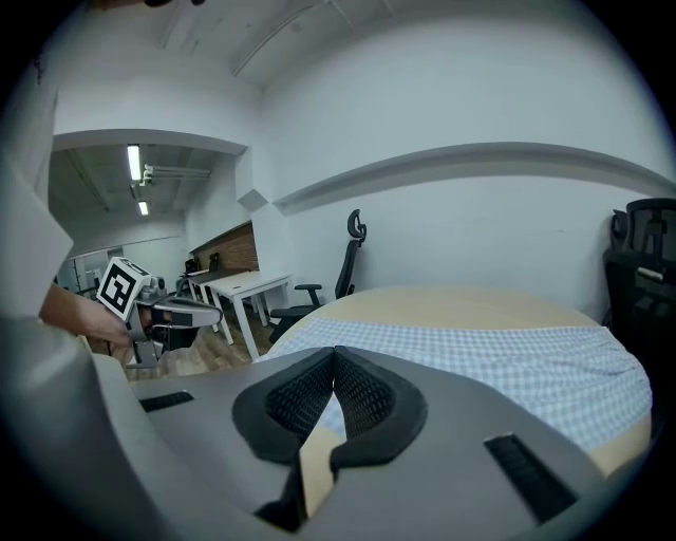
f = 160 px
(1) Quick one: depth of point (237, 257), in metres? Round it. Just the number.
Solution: 2.53
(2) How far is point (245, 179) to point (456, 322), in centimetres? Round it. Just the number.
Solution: 196
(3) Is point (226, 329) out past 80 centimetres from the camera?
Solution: yep
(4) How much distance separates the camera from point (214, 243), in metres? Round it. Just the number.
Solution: 3.08
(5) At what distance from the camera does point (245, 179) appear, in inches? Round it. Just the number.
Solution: 55
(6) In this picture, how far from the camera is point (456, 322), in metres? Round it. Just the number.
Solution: 0.38
